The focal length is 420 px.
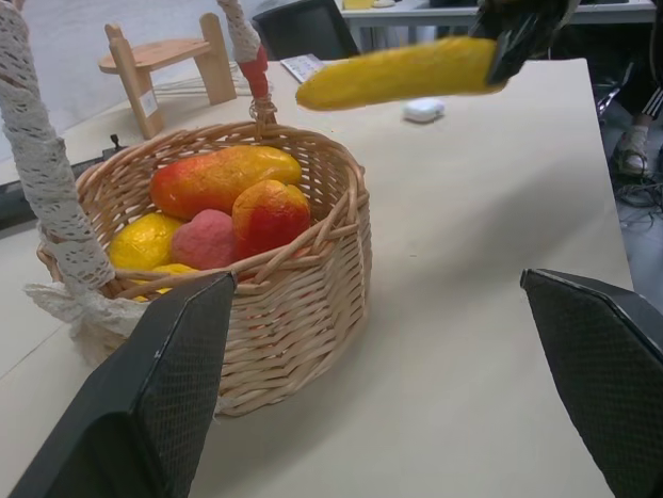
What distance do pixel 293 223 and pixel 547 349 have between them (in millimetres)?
185

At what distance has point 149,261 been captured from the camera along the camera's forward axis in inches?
11.76

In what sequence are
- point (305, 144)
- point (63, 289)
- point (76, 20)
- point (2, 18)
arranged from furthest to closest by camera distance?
point (76, 20) → point (305, 144) → point (63, 289) → point (2, 18)

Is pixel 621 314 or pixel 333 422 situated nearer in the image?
pixel 621 314

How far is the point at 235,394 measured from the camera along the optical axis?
221 mm

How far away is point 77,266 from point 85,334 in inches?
1.50

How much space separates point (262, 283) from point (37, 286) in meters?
0.097

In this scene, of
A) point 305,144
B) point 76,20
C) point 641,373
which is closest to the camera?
point 641,373

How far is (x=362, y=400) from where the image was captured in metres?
0.251

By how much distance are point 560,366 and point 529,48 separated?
0.222 metres

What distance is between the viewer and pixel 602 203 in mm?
389

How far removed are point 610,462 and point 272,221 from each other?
209 mm

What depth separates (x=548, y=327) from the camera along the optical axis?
0.094m

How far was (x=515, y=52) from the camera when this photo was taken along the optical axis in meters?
0.238

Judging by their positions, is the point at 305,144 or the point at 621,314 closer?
the point at 621,314

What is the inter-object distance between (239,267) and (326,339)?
3.26 inches

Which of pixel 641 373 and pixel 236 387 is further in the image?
pixel 236 387

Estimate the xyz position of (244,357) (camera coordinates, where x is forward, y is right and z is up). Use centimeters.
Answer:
(21.0, -4.4, -5.5)

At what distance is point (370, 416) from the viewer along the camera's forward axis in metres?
0.242

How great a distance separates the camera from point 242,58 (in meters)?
0.287

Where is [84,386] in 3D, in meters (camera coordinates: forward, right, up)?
(0.060, -0.036, -0.020)

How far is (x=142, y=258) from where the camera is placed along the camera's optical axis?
0.978 ft

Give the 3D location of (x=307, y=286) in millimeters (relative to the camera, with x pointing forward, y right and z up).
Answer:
(214, -12, -19)
